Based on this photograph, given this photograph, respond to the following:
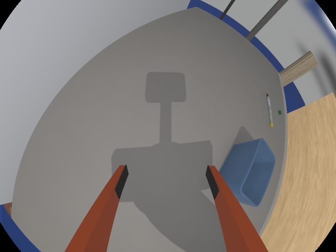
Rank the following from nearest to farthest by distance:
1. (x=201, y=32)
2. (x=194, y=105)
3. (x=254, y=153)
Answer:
(x=254, y=153)
(x=194, y=105)
(x=201, y=32)

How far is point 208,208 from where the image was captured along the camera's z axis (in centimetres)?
16.9

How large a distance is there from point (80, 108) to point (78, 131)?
0.038 metres

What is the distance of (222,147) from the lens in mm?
206

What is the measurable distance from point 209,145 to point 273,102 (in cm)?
35.1

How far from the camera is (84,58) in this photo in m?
0.214

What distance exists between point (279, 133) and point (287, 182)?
1.437ft

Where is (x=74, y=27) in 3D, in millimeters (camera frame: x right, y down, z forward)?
(-184, -193, 126)

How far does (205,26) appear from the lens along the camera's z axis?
33.5cm

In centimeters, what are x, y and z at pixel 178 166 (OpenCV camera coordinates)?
(1.7, 6.3, 17.8)

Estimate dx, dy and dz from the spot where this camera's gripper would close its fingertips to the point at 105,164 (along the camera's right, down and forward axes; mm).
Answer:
(-90, 5, 25)

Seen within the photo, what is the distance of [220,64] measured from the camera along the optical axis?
0.896 feet

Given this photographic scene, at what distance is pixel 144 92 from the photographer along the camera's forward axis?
0.643 feet

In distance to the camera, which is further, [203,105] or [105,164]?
[203,105]

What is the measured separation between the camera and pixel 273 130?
27.1 centimetres

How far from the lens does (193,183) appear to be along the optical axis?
176 mm

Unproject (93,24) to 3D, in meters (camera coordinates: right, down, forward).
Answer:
(-0.165, -0.226, 0.162)

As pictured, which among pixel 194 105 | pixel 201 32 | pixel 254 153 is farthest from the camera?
pixel 201 32

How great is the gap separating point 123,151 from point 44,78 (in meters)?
0.228

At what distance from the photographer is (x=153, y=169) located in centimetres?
16.8

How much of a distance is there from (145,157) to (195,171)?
0.083 m

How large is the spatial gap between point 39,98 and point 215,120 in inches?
14.76

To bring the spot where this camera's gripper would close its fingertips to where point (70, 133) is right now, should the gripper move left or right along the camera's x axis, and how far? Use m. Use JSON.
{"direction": "left", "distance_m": 0.153}

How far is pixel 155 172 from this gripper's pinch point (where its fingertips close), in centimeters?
4.8

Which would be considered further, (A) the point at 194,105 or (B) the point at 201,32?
(B) the point at 201,32

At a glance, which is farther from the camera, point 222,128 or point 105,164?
point 222,128
